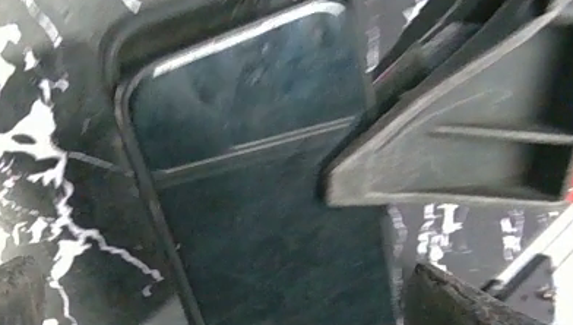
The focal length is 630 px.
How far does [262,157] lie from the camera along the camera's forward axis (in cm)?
18.1

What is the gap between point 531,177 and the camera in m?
0.214

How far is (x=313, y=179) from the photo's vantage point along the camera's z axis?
19.3 centimetres

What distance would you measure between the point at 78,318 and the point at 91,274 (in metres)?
0.019

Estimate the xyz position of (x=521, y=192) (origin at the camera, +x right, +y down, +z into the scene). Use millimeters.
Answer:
(76, 10, 212)

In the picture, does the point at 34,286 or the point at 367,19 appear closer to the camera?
the point at 34,286

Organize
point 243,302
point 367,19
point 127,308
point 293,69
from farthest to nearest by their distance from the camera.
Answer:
1. point 367,19
2. point 127,308
3. point 243,302
4. point 293,69

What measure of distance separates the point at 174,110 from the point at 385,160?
0.219 ft

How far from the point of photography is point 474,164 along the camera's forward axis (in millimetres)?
208

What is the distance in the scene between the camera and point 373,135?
0.621ft

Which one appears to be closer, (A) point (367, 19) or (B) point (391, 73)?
(B) point (391, 73)

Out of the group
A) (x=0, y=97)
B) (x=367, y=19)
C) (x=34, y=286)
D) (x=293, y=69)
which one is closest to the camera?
(x=34, y=286)

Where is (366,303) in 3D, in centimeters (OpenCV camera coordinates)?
(2.8, 5.0, 22.5)

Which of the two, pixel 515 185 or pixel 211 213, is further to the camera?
pixel 515 185

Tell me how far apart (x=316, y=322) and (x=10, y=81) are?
138 millimetres

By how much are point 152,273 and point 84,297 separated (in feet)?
0.111

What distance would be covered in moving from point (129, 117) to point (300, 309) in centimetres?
9.2

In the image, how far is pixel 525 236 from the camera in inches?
20.25

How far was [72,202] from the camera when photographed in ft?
0.799

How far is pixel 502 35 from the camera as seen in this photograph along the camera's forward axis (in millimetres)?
189

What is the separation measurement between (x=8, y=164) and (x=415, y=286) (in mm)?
157

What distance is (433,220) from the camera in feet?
1.386

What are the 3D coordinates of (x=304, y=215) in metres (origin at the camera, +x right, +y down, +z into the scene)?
(0.005, 0.017, 0.197)
